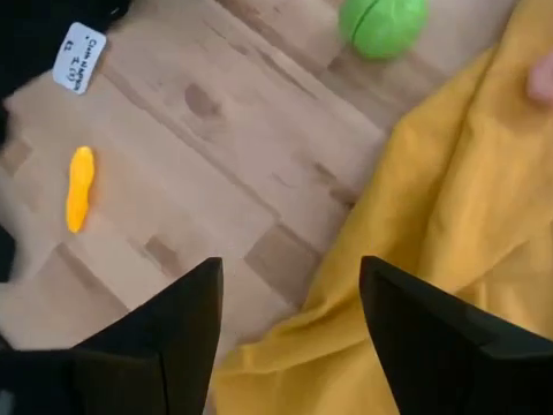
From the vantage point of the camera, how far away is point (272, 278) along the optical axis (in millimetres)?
264

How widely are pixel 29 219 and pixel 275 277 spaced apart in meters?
0.21

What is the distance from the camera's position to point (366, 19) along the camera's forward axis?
22.4cm

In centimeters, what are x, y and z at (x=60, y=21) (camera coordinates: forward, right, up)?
(28.8, -17.2, 14.8)

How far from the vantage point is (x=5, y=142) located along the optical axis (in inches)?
11.78

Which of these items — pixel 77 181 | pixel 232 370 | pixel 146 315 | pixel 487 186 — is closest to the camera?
pixel 146 315

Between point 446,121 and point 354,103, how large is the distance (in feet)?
0.20

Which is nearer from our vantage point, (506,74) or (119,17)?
(506,74)

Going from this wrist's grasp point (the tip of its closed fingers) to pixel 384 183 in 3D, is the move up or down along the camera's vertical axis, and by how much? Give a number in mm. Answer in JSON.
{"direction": "up", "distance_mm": 33}

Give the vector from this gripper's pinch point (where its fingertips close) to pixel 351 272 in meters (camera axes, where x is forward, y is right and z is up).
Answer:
(0.125, 0.041, -0.022)

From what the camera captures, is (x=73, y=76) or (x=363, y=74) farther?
(x=73, y=76)

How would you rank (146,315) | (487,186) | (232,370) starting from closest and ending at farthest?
(146,315)
(487,186)
(232,370)

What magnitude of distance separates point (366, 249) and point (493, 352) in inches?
7.07

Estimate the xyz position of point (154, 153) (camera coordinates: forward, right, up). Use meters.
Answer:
(0.280, -0.092, 0.041)

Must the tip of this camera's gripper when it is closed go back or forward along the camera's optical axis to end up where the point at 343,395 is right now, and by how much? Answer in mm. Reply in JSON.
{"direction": "forward", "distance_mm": 119}

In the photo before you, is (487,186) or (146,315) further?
(487,186)

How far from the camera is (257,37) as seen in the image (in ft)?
0.89

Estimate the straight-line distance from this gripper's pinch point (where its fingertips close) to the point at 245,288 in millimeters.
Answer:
164

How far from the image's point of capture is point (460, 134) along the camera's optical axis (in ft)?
0.76

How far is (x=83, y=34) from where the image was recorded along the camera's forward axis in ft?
0.94

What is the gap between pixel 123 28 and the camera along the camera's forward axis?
0.943 ft

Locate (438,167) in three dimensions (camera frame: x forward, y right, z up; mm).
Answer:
(232, 99, 24)

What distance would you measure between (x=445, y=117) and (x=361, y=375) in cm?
16.7

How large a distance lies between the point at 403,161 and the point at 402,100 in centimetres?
4.9

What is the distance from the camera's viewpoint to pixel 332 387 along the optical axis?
23.1 cm

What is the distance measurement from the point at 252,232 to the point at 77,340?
0.16 m

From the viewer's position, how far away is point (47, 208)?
0.29 metres
